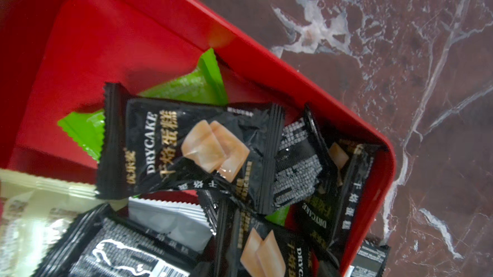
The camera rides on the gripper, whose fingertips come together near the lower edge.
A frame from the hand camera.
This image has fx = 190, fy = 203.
In the gripper's frame of reference, is the box located at x=116, y=43 up or down from the jaws' axis, and how much, in cm?
9.7 cm up
How far are the tips of the gripper jaws from the black cookie packet located at x=261, y=269, in cm?
Approximately 0.3 cm
Should you shift left or right to be lined up with the box located at x=116, y=43?
Left
How far does the hand need to go straight ahead to be even with the box located at x=116, y=43, in cm?
Approximately 5.6 cm
